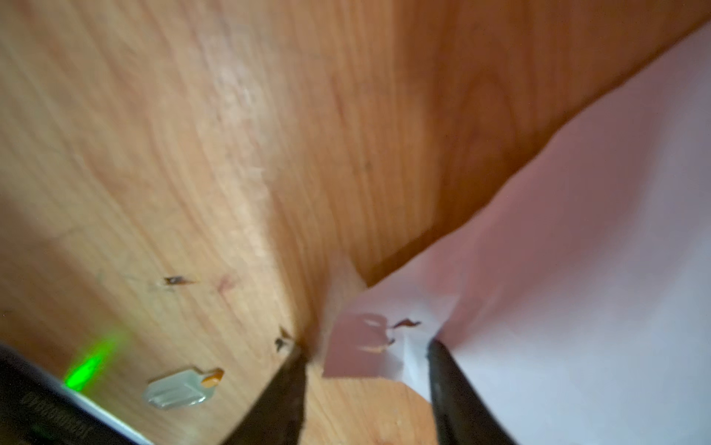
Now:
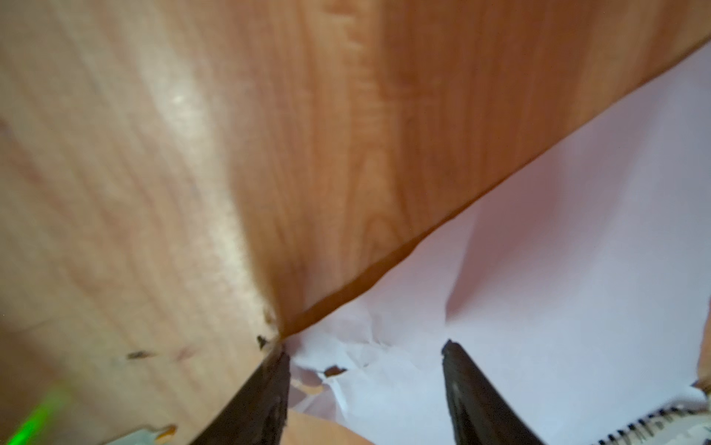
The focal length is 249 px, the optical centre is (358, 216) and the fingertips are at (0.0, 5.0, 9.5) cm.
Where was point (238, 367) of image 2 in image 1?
[286, 306]
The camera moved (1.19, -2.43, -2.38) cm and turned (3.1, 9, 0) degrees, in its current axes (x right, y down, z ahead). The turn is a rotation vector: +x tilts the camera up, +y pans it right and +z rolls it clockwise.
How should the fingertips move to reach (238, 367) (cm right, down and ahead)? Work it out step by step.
Same point in image 1: (286, 306)
Lens distortion: small, but non-square pixels can throw off triangulation
Estimated depth ≈ 9.9 cm
Right of the camera ≈ -4.8 cm
Down from the camera ≈ 5.6 cm
Offset = (right, down, depth) − fingertips = (-4.8, 5.6, 9.9) − (0.0, 5.0, 9.5) = (-4.8, 0.6, 0.4) cm
Is that point where the fingertips would close? maybe
